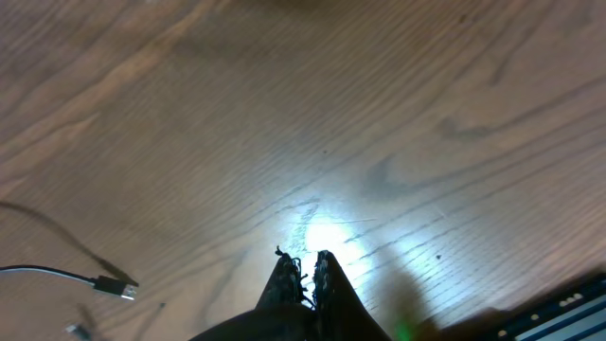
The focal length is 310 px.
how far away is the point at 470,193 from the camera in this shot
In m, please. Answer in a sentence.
The estimated depth of the point at 470,193 from the camera is 0.269 metres.

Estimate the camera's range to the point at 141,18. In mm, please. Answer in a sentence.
In this image, the depth of the point at 141,18 is roughly 252 millimetres.

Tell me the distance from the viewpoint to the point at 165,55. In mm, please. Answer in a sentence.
The distance from the camera to the point at 165,55 is 258 millimetres.

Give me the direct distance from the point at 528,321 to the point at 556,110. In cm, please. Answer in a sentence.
In the real scene, the point at 528,321 and the point at 556,110 are separated by 19.3 centimetres, point to point.

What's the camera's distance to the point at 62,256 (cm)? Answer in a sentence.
Relative to the camera, the point at 62,256 sits at a depth of 31.2 centimetres.

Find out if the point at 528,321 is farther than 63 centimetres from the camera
nope

